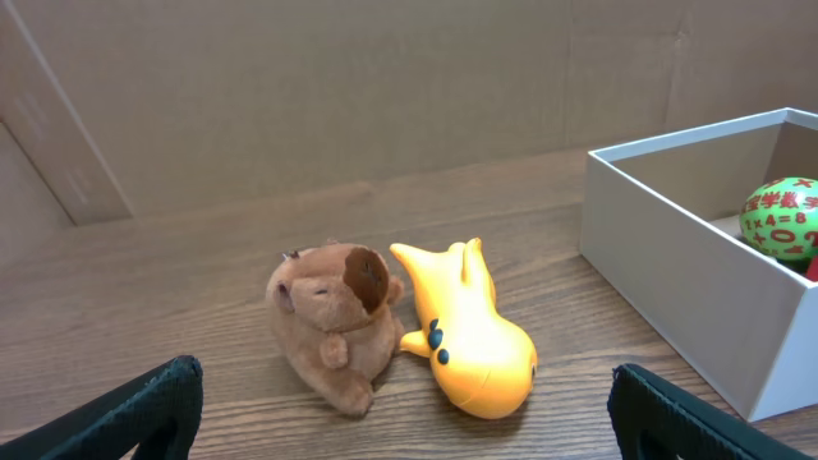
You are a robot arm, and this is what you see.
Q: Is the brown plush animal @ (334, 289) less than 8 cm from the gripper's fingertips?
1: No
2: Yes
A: 1
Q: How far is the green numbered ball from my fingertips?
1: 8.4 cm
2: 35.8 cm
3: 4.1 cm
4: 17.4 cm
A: 2
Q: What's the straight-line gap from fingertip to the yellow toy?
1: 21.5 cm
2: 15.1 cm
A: 2
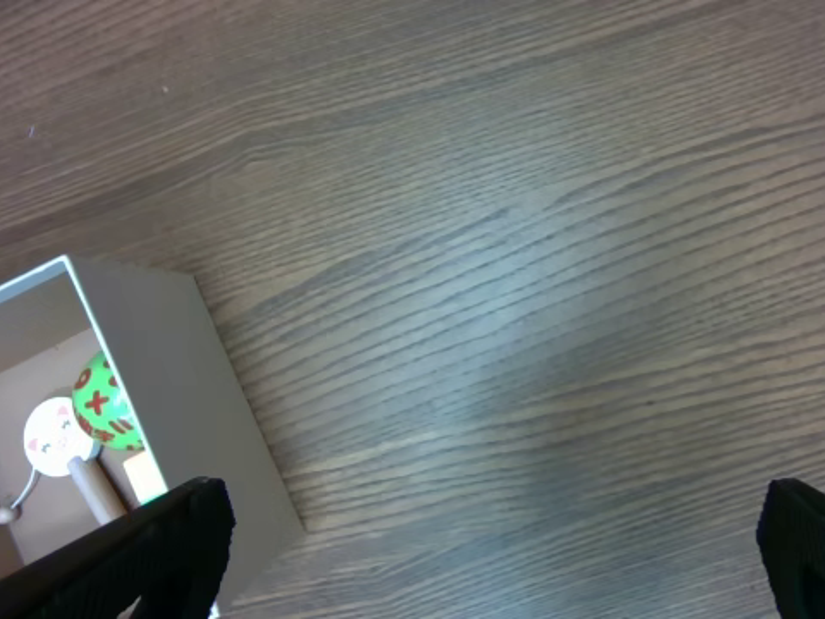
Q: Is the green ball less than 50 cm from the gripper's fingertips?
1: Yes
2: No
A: 1
